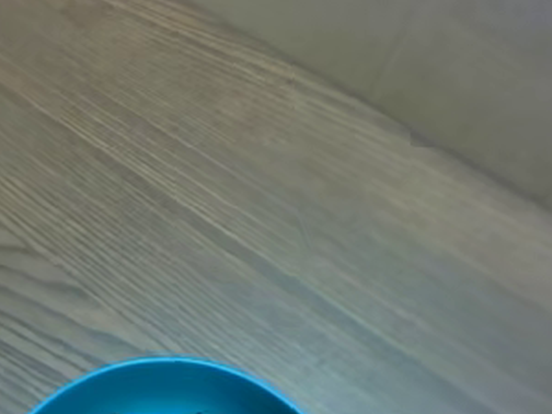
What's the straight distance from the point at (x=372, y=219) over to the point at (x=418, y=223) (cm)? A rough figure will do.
Approximately 3 cm.
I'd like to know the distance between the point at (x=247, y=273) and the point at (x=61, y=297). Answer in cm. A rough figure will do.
Approximately 12 cm.
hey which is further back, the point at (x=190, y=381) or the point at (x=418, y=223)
The point at (x=418, y=223).
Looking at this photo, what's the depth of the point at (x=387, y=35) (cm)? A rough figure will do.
Approximately 44 cm.
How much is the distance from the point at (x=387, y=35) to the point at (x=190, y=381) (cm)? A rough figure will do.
Approximately 29 cm.
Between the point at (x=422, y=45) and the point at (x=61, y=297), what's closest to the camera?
The point at (x=61, y=297).
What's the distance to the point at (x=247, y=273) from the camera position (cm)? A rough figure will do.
Approximately 40 cm.
